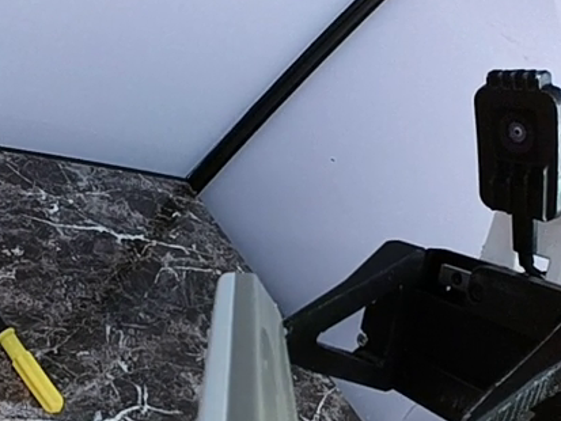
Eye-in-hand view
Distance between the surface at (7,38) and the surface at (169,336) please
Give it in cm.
It's about 40.3 centimetres.
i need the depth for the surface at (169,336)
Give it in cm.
About 52.2 centimetres.
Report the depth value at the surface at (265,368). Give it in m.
It's roughly 0.106 metres from the lens.
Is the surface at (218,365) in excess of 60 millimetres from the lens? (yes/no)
Yes
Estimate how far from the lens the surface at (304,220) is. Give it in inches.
It's 34.2 inches away.
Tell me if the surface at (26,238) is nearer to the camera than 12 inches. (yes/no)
No
